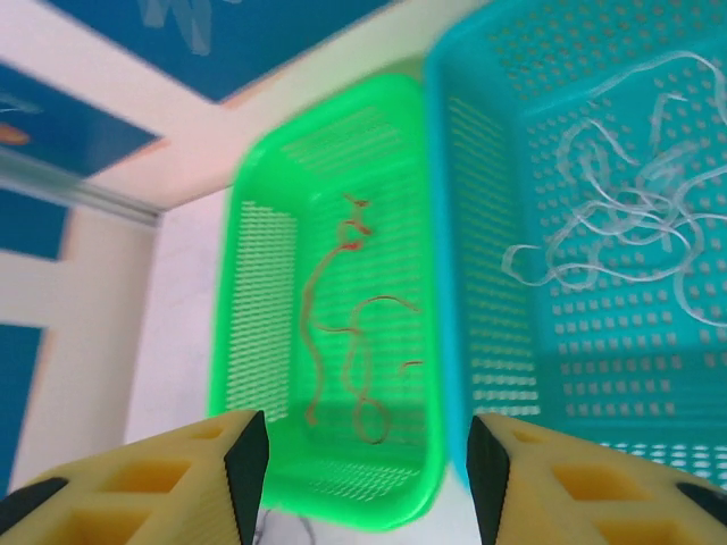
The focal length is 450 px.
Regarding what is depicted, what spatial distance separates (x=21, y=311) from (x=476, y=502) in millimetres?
809

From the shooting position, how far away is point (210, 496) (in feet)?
0.209

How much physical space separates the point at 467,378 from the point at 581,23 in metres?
0.278

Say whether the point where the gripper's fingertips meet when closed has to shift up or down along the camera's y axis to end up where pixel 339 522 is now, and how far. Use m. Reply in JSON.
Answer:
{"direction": "down", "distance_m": 0.150}

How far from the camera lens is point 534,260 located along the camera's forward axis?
1.207 ft

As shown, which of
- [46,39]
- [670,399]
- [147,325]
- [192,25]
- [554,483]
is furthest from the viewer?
[147,325]

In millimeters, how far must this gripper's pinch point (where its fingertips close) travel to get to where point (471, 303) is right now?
231

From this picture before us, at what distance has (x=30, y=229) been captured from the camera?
706 millimetres

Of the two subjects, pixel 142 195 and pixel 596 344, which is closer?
pixel 596 344

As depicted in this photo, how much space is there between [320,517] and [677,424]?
25.6cm

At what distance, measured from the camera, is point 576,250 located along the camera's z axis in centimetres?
35.1

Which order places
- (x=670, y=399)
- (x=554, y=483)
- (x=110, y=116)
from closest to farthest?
(x=554, y=483)
(x=670, y=399)
(x=110, y=116)

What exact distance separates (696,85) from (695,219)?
0.103 metres

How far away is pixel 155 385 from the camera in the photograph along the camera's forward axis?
70.5 cm

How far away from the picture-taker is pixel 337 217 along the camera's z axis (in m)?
0.525

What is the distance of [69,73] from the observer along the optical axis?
48.1 centimetres

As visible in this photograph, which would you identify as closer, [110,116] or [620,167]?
[620,167]

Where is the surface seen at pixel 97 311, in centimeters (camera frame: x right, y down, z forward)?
(-45.9, 6.8, 77.0)

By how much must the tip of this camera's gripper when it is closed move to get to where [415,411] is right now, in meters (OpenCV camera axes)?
(0.048, 0.094, 0.315)

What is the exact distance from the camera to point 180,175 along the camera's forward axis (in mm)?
706

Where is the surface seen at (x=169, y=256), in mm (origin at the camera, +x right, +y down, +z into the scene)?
(-331, -29, 769)

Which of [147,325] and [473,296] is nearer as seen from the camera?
[473,296]

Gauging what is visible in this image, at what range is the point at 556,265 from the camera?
35.7 centimetres

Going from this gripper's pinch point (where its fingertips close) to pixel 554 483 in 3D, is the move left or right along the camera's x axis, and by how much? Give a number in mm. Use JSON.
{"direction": "right", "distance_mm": 27}

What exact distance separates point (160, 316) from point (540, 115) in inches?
25.19

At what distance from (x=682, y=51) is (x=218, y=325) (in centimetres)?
46.9

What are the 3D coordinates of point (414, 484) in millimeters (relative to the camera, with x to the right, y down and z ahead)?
(35, 143, 299)
